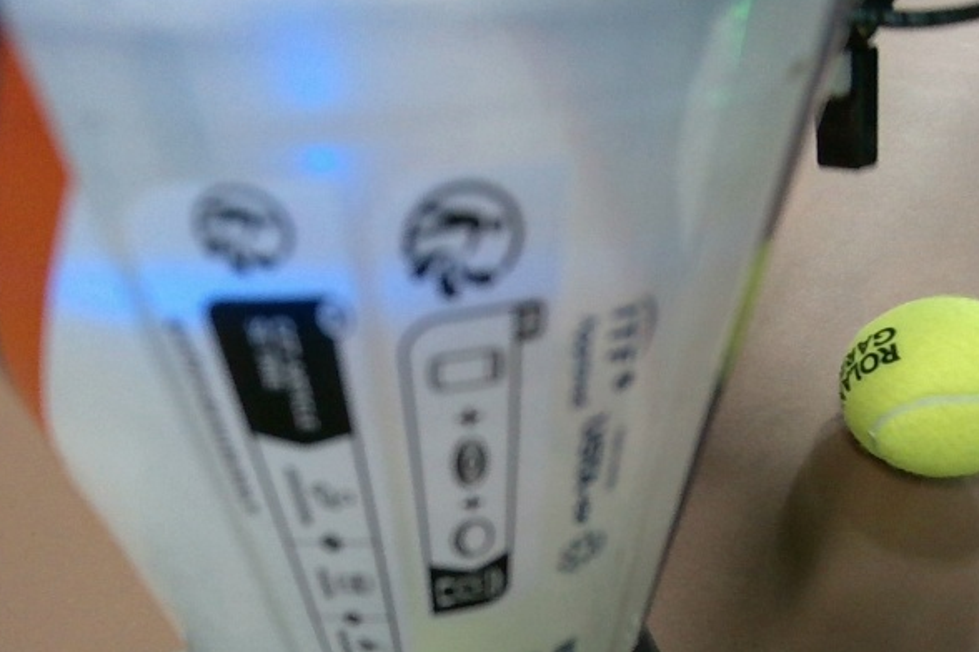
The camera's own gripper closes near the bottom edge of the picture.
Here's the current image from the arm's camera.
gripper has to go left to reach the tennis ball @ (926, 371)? no
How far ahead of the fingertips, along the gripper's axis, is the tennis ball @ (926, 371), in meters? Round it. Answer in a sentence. The axial distance from the jaws to the tennis ball @ (926, 371) is 0.07 m.
